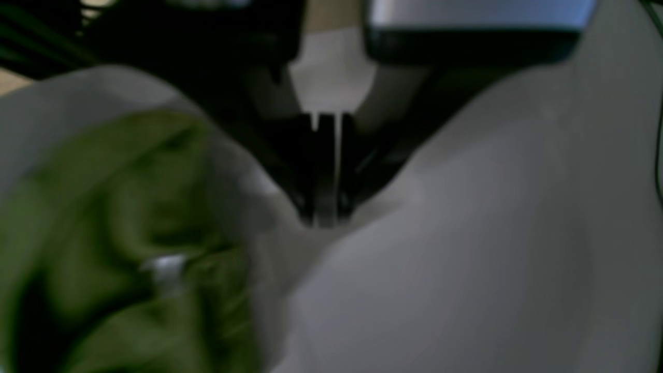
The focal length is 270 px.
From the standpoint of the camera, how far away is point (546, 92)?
24.0cm

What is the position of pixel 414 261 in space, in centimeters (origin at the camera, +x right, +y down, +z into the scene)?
(6.9, 6.4, 22.1)

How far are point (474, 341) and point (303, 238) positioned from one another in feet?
0.549

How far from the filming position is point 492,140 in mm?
231

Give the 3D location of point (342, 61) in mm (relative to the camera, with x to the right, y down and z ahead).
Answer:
(9, -98, 212)

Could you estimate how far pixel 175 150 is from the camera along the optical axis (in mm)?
174

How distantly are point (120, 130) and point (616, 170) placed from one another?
0.397 metres

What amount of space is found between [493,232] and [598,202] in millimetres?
106

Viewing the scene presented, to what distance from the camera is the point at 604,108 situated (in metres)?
0.249

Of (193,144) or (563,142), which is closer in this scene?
(193,144)

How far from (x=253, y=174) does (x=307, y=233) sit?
63mm

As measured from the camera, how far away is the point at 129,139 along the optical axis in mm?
167

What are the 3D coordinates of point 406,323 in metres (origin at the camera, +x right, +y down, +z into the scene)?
(0.061, 0.112, 0.221)

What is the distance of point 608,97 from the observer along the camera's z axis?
0.251m

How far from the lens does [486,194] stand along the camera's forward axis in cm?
23.0

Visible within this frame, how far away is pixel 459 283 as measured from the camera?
0.227 metres

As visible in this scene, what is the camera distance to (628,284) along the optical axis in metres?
0.253

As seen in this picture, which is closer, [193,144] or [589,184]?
[193,144]

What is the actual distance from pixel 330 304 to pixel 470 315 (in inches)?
4.67

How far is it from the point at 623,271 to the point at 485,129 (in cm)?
19.3
